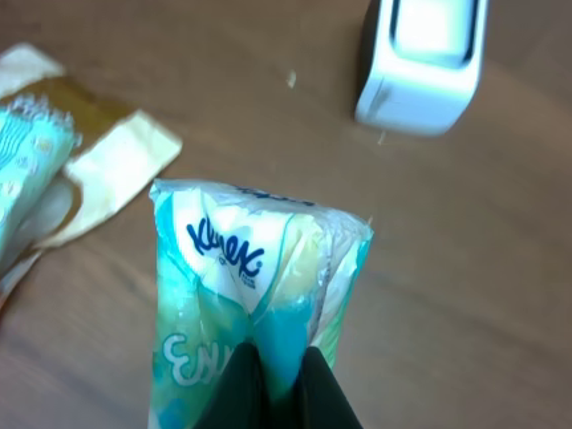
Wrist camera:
At what distance from the camera does the surface at 301,80 appear?
[1] 73.3cm
[2] 38.0cm
[3] 141.7cm
[4] 273.6cm
2
Checking: how far is the surface at 301,80 from the surface at 506,94?
[1] 41.4cm
[2] 20.7cm
[3] 82.8cm
2
quick check: the surface at 506,94 or the surface at 397,393 closer to cam?
[1] the surface at 506,94
[2] the surface at 397,393
2
Depth order question: does the surface at 101,94 come after the surface at 27,332 going away from the camera?
[1] Yes
[2] No
1
the depth at the surface at 461,304?
[1] 32.7cm
[2] 16.5cm
1
Where along the depth axis is the surface at 114,45, counting from the camera?
[1] 65.1cm
[2] 118.4cm
[3] 215.4cm
[4] 35.8cm
4
